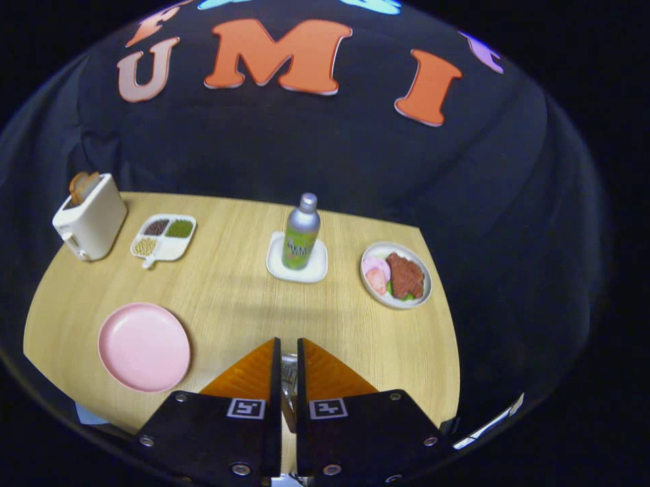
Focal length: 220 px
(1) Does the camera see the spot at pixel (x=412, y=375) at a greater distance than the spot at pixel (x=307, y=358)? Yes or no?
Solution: yes
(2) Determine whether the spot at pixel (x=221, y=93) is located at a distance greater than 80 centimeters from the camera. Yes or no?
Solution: no
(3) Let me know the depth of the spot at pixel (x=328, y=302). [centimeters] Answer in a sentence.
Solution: It's 43.4 centimeters away.
